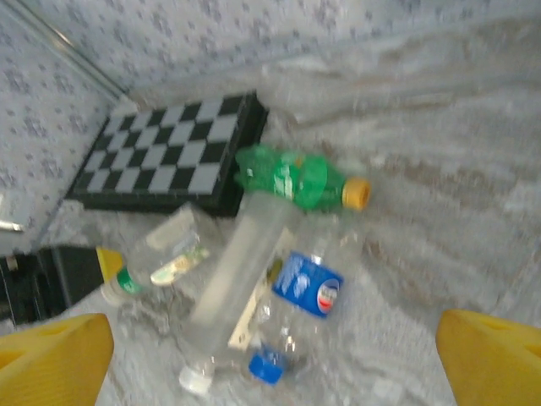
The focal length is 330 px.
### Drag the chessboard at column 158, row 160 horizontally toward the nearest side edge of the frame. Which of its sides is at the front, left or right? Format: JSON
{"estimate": "left"}

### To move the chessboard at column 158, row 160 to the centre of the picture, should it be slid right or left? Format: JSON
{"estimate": "right"}

